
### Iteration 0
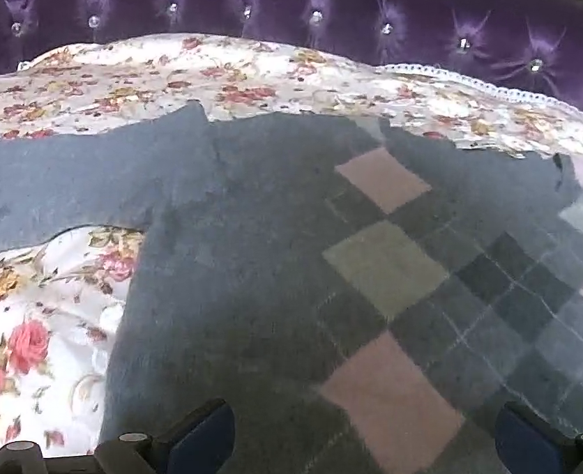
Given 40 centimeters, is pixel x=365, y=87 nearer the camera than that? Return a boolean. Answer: false
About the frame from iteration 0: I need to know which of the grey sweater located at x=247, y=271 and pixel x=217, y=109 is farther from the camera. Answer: pixel x=217, y=109

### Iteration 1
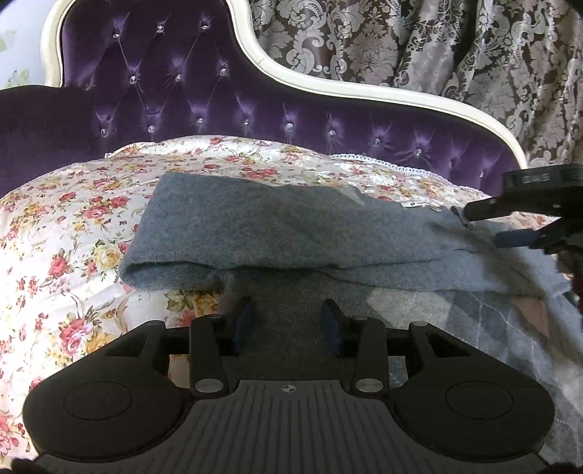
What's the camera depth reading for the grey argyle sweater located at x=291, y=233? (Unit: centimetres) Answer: 19.3
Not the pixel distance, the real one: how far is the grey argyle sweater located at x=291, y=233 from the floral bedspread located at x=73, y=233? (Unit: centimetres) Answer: 19.3
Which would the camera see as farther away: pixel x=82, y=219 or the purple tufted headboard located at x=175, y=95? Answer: purple tufted headboard located at x=175, y=95

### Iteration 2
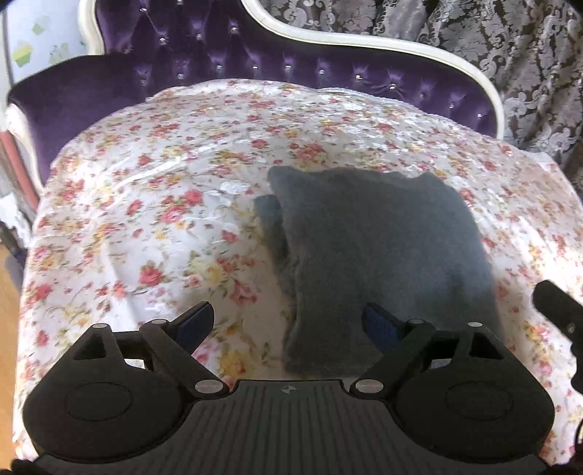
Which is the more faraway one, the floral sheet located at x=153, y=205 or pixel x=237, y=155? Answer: pixel x=237, y=155
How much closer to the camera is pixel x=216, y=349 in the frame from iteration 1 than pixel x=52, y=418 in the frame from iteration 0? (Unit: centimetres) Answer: 9.3
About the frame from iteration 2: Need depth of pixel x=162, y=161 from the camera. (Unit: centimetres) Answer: 33.8
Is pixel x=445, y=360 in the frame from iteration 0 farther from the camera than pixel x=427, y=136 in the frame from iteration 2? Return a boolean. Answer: false
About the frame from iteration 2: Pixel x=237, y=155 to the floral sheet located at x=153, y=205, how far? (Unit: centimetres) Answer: 13.0
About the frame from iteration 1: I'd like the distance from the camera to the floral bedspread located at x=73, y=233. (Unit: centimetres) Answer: 18.5
